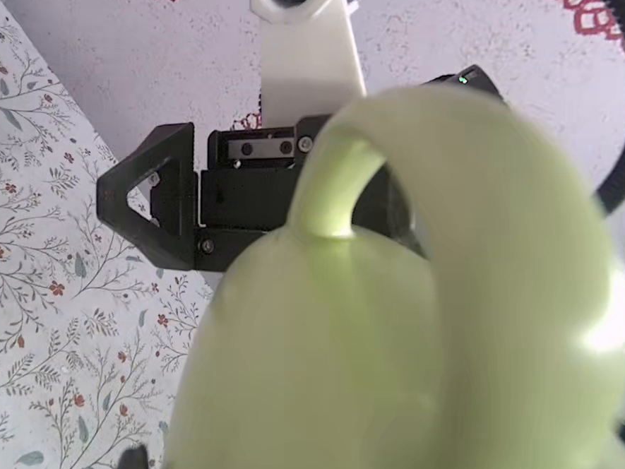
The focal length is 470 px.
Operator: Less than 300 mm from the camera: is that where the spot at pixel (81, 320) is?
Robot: Nope
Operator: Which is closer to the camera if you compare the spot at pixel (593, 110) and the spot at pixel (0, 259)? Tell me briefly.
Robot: The spot at pixel (0, 259) sits closer.
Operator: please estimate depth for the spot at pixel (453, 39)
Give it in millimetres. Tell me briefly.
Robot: Roughly 647 mm from the viewpoint.
